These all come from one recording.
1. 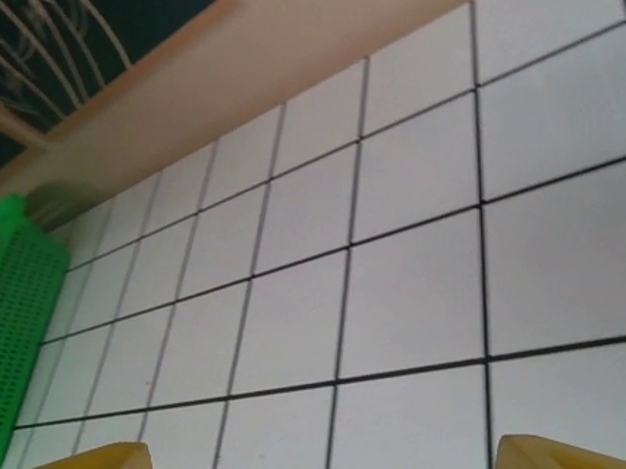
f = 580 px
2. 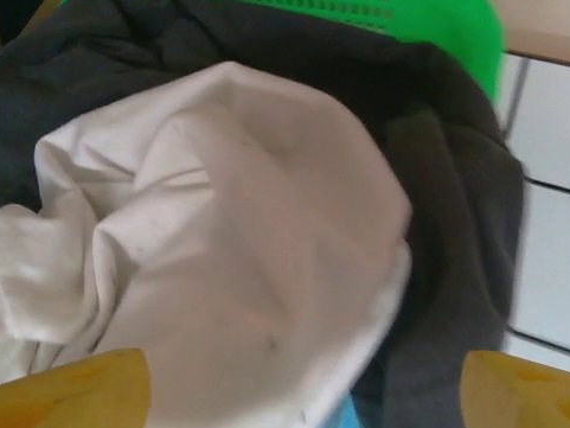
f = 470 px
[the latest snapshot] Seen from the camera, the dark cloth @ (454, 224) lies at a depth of 16.1cm.
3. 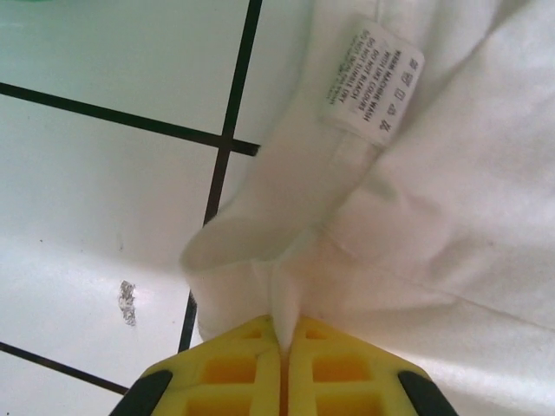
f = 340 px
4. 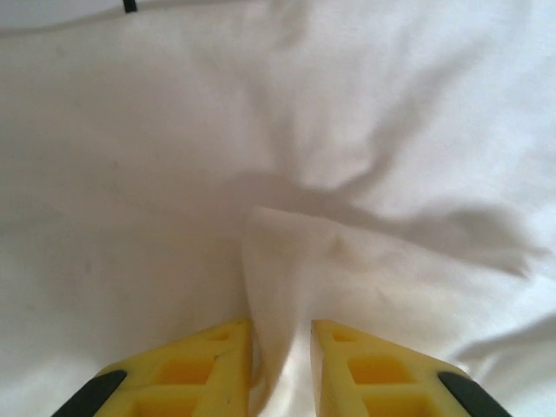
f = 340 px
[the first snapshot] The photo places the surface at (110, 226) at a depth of 71.5cm.
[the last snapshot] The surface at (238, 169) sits 11.4cm from the camera.
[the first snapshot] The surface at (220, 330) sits 46.3cm from the camera.
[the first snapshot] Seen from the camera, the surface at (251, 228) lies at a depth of 50.4cm.
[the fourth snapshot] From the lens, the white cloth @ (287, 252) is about 11.4cm away.
